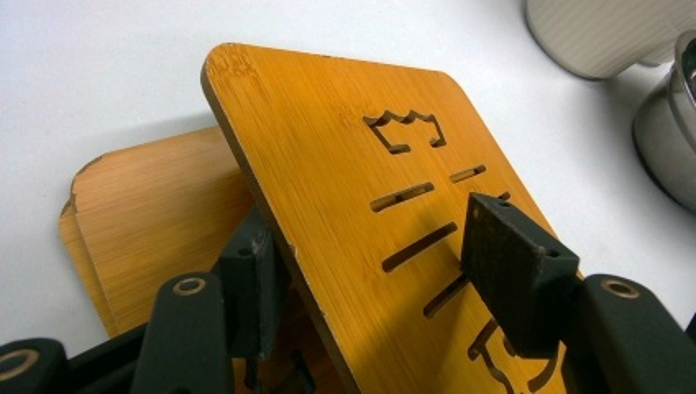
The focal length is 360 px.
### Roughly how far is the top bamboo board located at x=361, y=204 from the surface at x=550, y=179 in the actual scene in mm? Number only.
146

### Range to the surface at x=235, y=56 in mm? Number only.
80

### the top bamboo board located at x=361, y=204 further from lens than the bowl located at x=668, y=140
Nope

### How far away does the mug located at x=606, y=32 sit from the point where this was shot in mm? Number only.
206

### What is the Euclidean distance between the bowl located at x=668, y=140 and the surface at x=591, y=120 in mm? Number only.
39

